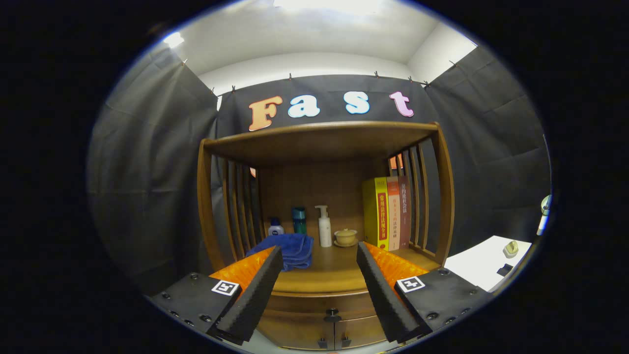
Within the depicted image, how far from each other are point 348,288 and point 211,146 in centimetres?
55.4

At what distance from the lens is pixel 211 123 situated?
3.923 ft

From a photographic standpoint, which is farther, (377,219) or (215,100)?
(215,100)

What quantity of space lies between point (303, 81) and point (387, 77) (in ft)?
2.866

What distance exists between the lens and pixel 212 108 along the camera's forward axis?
3.947 ft

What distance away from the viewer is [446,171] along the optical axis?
0.318m

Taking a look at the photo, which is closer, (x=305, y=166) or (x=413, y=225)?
(x=413, y=225)

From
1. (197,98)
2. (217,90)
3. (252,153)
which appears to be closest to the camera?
(252,153)

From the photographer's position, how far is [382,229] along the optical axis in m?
0.503

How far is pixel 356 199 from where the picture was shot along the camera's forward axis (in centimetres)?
68.4

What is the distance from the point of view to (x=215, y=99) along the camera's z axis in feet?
4.105

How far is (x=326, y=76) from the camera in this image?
4.029ft

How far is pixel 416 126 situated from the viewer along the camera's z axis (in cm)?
32.7

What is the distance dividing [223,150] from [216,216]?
824 mm

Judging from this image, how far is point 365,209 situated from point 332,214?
5.64 inches

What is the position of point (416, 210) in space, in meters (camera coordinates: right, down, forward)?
(0.339, 0.106, 0.477)

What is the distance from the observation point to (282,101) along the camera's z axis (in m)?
1.227

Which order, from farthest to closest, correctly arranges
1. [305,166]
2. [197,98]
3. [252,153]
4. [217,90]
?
[217,90], [197,98], [305,166], [252,153]

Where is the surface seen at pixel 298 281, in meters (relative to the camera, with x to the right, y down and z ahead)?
(-0.055, 0.308, 0.361)

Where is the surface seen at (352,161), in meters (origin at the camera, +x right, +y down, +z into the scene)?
(0.147, -0.112, 0.688)

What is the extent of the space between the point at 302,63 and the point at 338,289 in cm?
206.9

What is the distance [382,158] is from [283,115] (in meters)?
0.947

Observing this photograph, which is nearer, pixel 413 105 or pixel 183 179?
pixel 183 179
